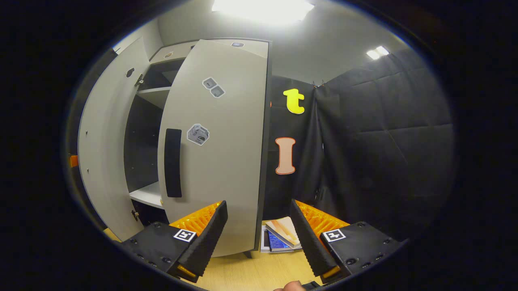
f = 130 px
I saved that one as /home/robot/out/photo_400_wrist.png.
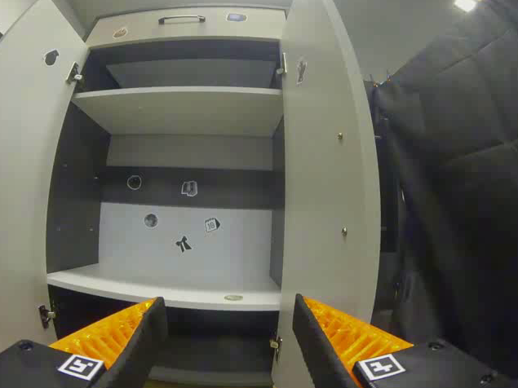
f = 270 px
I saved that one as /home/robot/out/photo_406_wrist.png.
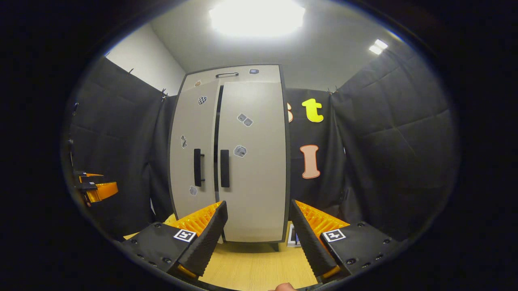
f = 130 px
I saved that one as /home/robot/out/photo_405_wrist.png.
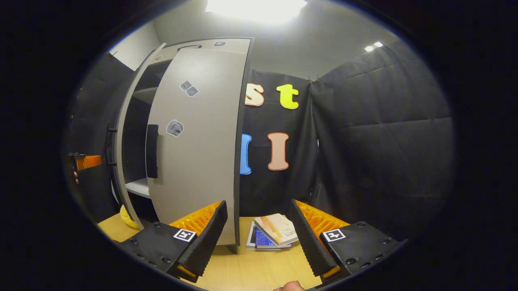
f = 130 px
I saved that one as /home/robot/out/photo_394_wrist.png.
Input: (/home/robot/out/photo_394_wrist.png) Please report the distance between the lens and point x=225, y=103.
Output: 12.9 in.
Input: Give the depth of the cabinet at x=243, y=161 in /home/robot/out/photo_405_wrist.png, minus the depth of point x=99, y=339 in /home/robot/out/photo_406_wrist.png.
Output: 13.9 in.
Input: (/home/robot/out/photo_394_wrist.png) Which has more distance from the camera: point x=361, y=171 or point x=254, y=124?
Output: Point x=254, y=124.
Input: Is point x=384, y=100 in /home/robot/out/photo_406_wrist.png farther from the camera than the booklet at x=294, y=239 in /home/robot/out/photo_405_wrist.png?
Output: Yes.
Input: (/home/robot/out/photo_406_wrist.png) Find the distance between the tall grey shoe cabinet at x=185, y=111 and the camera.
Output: 22.3 in.
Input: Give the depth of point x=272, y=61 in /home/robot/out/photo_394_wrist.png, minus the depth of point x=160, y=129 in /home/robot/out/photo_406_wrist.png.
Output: 13.2 in.
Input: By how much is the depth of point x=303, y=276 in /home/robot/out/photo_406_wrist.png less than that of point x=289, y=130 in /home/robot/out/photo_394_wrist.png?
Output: 27.7 in.
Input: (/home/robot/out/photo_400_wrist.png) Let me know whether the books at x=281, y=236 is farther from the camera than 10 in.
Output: Yes.
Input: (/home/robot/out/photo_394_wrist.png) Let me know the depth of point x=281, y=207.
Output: 38.8 in.
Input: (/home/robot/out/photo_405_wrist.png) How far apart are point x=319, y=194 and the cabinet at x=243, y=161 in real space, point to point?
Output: 36.4 in.
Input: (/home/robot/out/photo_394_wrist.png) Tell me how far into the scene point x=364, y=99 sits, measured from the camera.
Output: 19.1 in.
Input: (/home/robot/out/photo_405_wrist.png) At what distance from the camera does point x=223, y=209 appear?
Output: 5.3 in.
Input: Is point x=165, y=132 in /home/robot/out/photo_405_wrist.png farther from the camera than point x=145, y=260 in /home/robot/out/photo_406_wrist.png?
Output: Yes.
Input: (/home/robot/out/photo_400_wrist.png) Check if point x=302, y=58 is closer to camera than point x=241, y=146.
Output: No.
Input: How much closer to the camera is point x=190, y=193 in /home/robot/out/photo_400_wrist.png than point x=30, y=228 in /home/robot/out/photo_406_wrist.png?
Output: 2.6 in.
